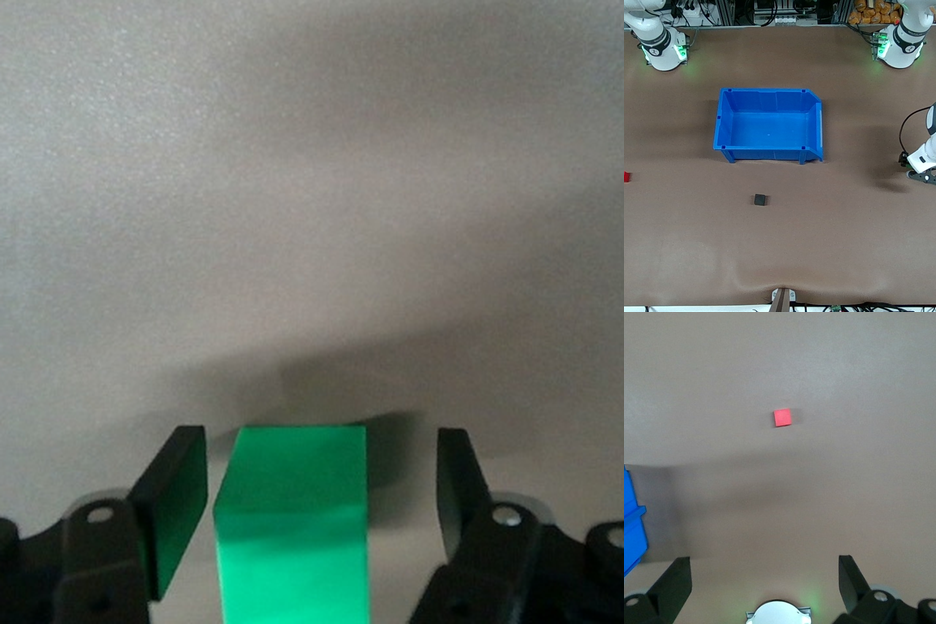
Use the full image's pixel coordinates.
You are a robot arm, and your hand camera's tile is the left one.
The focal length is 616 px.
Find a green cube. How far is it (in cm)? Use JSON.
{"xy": [292, 521], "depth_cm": 12.9}
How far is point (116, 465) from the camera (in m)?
0.174
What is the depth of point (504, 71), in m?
0.144
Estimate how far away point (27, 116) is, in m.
0.150
